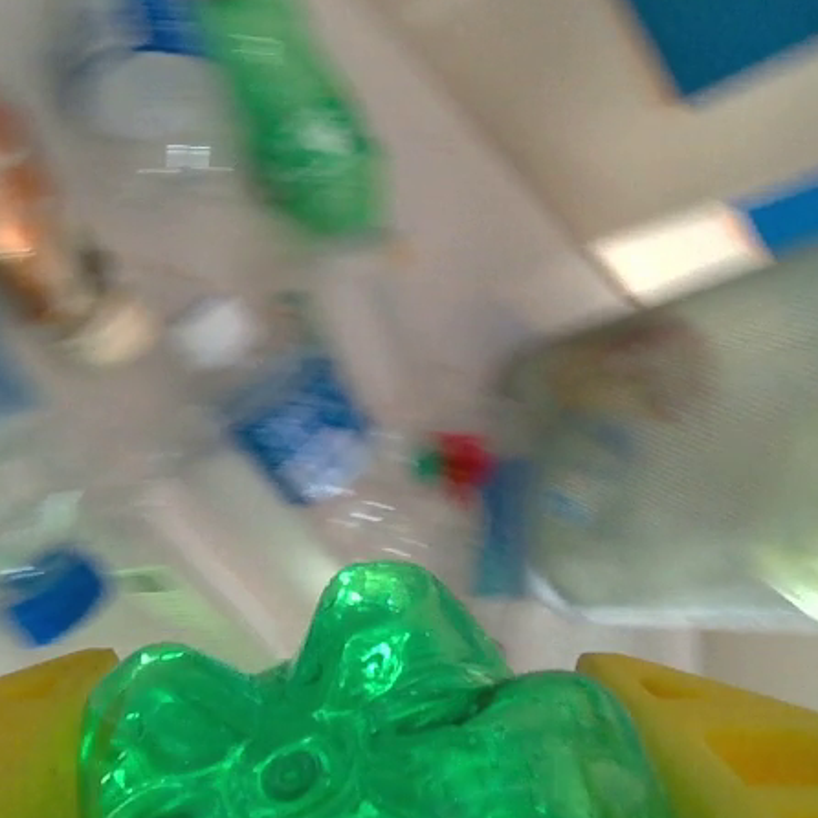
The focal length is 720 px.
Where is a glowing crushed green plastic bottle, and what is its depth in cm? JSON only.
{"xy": [397, 745], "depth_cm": 6.6}
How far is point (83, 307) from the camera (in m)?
0.26
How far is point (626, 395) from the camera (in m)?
0.43
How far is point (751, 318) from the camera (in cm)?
39.0
